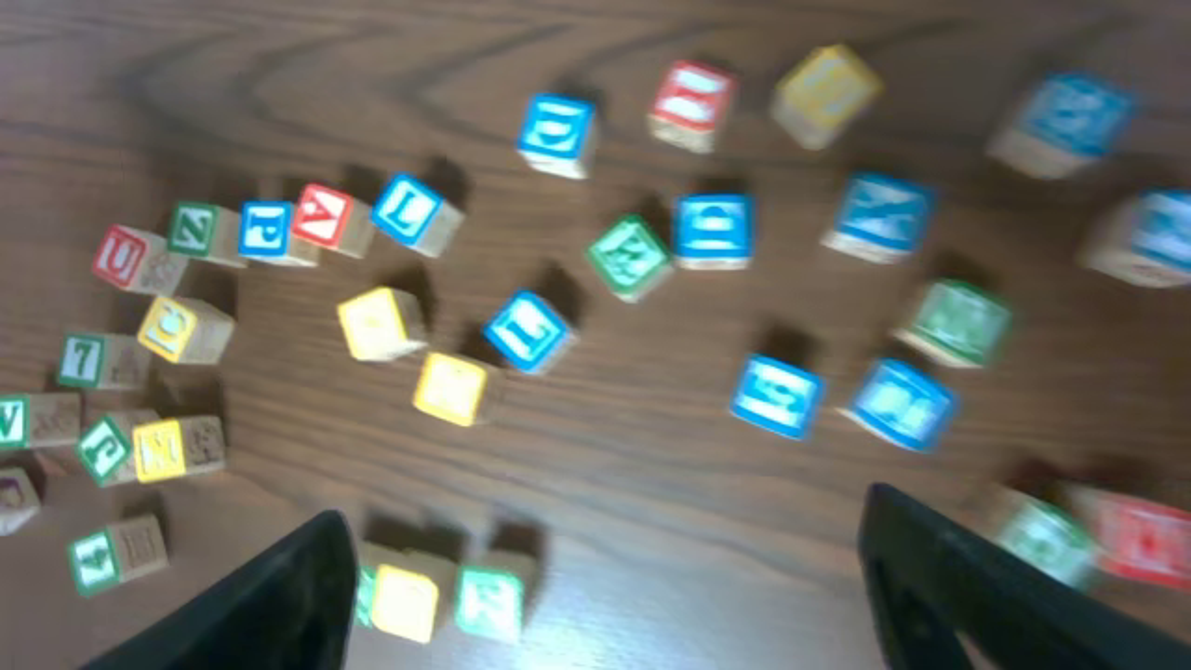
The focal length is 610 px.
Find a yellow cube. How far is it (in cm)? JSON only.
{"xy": [829, 90], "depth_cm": 27.9}
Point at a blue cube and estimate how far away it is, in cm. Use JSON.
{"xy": [778, 389], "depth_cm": 27.3}
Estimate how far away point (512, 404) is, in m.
0.326
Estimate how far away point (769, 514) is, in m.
0.298
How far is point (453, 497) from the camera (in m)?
0.328
